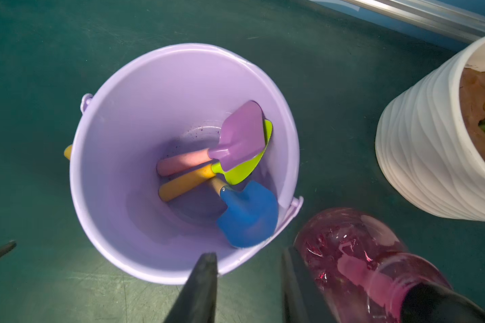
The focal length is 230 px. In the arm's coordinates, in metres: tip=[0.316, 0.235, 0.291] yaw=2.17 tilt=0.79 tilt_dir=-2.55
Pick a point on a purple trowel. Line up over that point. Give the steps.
Purple trowel: at (241, 143)
Going straight down, the gripper lands at: (239, 243)
Offset right in the picture: about 0.002 m
Offset up in the picture: about 0.099 m
Picture right, in the arm's axes = (cos(yaw), sin(yaw)) = (cos(2.17), sin(2.17)) = (-0.564, 0.826)
Picture up, in the arm's axes = (-sin(yaw), cos(yaw)) = (-0.826, -0.564)
Move = offset right * picture right + offset up * picture up = 0.002 * (-0.564, 0.826) + 0.099 * (-0.826, -0.564) = (-0.083, -0.054) m
Target = tip + move = (0.316, 0.235) + (-0.083, -0.054) = (0.233, 0.181) m
Distance to move = sqrt((-0.083)^2 + (-0.054)^2) = 0.099 m
Already lined up (within 0.02 m)? 0.099 >= 0.02, so no
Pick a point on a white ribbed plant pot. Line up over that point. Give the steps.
White ribbed plant pot: at (433, 166)
Going straight down, the gripper lands at: (239, 243)
Offset right in the picture: about 0.228 m
Offset up in the picture: about 0.075 m
Picture right, in the arm's axes = (cos(yaw), sin(yaw)) = (cos(2.17), sin(2.17)) = (-0.564, 0.826)
Picture up, in the arm's axes = (-sin(yaw), cos(yaw)) = (-0.826, -0.564)
Move = offset right * picture right + offset up * picture up = 0.228 * (-0.564, 0.826) + 0.075 * (-0.826, -0.564) = (-0.191, 0.146) m
Target = tip + move = (0.316, 0.235) + (-0.191, 0.146) = (0.125, 0.381) m
Distance to move = sqrt((-0.191)^2 + 0.146^2) = 0.240 m
Already lined up (within 0.02 m)? 0.240 >= 0.02, so no
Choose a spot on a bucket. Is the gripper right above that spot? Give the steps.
Bucket: at (155, 114)
Going straight down, the gripper lands at: (239, 243)
Offset right in the picture: about -0.112 m
Offset up in the picture: about 0.141 m
Picture right, in the arm's axes = (cos(yaw), sin(yaw)) = (cos(2.17), sin(2.17)) = (-0.564, 0.826)
Picture up, in the arm's axes = (-sin(yaw), cos(yaw)) = (-0.826, -0.564)
Move = offset right * picture right + offset up * picture up = -0.112 * (-0.564, 0.826) + 0.141 * (-0.826, -0.564) = (-0.053, -0.172) m
Target = tip + move = (0.316, 0.235) + (-0.053, -0.172) = (0.263, 0.063) m
Distance to move = sqrt((-0.053)^2 + (-0.172)^2) = 0.180 m
Lined up (within 0.02 m)? 0.180 >= 0.02, so no
